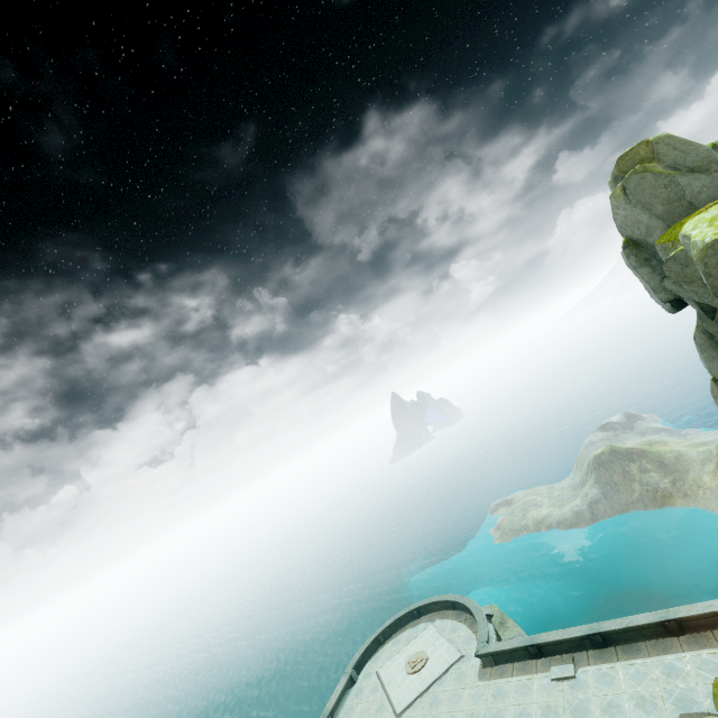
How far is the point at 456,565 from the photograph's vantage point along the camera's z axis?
61.6 m

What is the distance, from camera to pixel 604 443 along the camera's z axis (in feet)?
204

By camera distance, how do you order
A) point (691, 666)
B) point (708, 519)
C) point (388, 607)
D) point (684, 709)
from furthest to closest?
point (388, 607)
point (708, 519)
point (691, 666)
point (684, 709)

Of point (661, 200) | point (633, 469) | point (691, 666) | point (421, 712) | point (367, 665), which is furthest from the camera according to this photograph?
point (633, 469)

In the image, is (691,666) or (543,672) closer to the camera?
(691,666)

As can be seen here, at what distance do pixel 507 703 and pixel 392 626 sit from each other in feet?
46.3

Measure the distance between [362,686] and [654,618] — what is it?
21069mm

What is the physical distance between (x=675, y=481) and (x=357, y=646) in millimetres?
55730

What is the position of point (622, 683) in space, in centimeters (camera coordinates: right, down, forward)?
(1276, 1575, 1741)

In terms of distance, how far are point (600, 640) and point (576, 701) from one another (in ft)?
11.3

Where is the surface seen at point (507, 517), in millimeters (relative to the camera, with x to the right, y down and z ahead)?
(25542, 27277, 61688)

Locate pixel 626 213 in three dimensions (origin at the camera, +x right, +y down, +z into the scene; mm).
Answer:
(10091, -5479, 13539)

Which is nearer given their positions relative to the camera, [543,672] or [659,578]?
[543,672]

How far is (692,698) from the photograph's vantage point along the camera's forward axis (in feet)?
50.2

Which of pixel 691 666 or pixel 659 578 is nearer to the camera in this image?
pixel 691 666

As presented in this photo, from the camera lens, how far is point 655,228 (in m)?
12.8

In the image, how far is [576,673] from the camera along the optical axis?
19141mm

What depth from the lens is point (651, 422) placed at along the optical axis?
63.1 meters

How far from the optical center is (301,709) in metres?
58.7

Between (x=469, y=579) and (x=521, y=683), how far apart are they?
41920mm

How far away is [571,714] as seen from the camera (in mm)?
17406

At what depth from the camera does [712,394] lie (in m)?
14.9

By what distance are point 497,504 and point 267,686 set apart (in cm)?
6547
